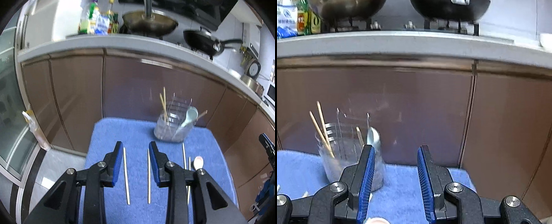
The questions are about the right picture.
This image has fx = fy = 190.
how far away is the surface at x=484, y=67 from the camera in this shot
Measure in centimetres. I'd say 41.6 cm.
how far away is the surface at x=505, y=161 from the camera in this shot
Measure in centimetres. I'd say 52.5 cm.
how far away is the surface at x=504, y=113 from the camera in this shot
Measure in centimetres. I'd say 46.2 cm.
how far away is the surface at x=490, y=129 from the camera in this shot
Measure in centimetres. I'd say 48.0 cm.
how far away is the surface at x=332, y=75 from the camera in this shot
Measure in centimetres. I'd say 42.2 cm.
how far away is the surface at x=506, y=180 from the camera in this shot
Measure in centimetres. I'd say 55.6 cm.
